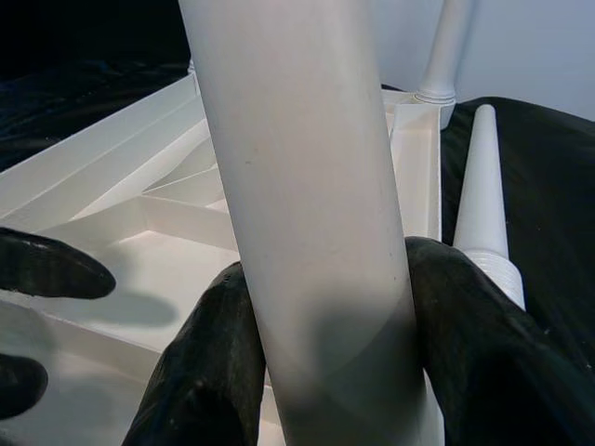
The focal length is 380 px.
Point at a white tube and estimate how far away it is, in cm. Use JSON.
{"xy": [290, 83], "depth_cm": 6.4}
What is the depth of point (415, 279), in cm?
7.4
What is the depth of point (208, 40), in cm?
6.6
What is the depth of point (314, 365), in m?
0.071
